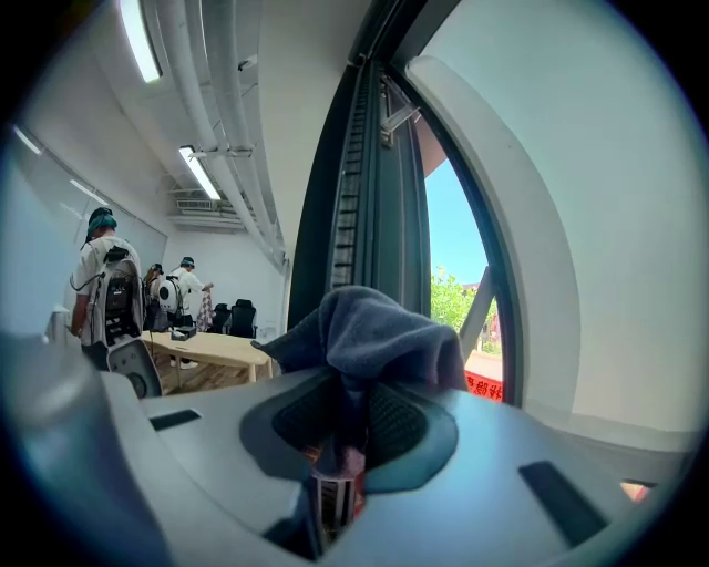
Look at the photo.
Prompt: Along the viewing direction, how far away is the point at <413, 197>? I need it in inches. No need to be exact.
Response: ~7in

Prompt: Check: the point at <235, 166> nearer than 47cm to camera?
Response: nope

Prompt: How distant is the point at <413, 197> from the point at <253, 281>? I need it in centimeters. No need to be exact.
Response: ~372cm

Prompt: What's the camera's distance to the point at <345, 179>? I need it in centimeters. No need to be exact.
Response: ~14cm

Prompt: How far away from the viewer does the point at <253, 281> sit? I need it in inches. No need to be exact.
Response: ~125in

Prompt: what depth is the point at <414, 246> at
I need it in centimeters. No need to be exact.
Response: ~18cm

